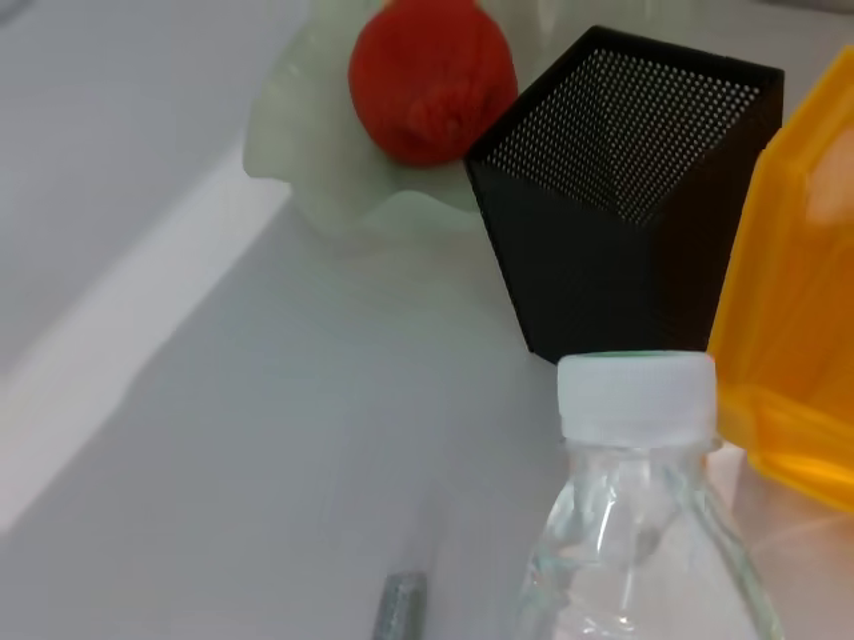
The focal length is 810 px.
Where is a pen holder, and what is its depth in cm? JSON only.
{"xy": [627, 199], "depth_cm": 32.6}
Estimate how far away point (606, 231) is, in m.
0.232
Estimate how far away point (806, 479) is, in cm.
24.4
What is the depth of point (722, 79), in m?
0.253
